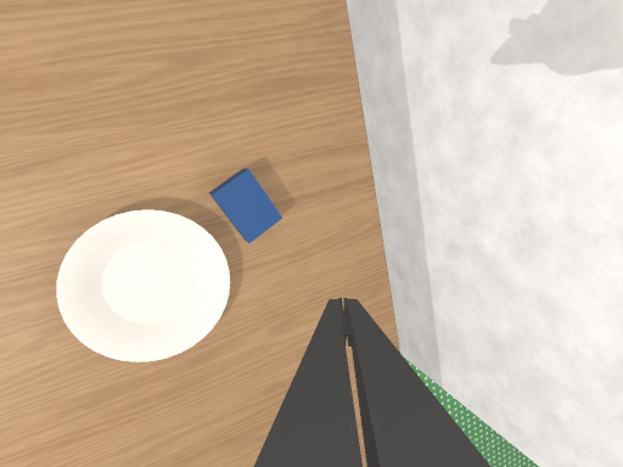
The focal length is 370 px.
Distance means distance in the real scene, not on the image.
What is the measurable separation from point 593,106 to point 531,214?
0.163 meters

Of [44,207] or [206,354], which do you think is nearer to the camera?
[44,207]

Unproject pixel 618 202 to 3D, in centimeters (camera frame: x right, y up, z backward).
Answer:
(35.2, 3.6, -42.5)

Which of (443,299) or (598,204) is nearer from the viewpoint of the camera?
(598,204)

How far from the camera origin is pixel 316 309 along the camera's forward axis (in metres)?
0.514

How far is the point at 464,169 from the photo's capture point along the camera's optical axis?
627 millimetres

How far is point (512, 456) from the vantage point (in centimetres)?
215.8

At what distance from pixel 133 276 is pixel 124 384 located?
133mm

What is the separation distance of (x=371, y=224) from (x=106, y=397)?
0.391 m

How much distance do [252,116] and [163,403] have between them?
0.364 metres

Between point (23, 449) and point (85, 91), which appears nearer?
point (85, 91)

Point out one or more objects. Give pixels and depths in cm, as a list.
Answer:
- block (246, 204): 42.0 cm
- plate (142, 286): 41.8 cm

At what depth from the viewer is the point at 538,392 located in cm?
61.8

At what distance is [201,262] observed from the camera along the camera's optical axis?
17.03 inches

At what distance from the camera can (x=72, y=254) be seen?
0.370m

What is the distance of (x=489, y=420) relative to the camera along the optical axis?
0.760m

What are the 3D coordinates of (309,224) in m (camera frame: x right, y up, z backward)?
(-0.002, 0.012, -0.486)

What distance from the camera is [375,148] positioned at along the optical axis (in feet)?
2.822
